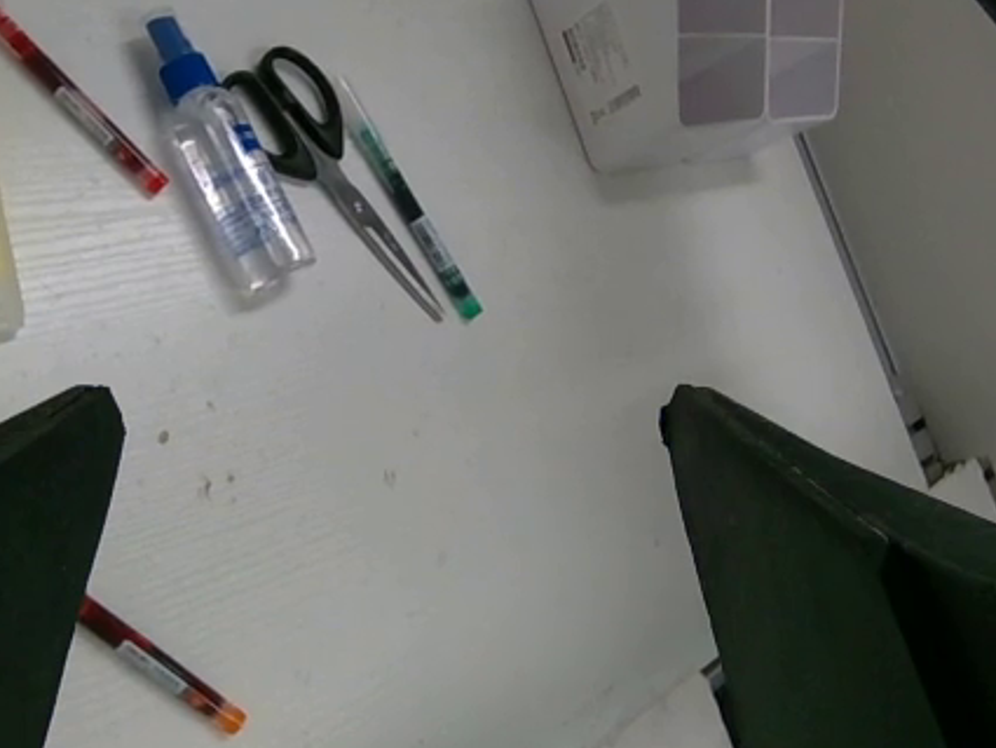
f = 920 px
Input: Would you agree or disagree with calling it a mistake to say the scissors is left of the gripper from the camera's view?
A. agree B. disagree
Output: B
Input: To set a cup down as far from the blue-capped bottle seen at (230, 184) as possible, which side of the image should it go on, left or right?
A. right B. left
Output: A
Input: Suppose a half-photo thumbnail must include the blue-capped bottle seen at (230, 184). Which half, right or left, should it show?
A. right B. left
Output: B
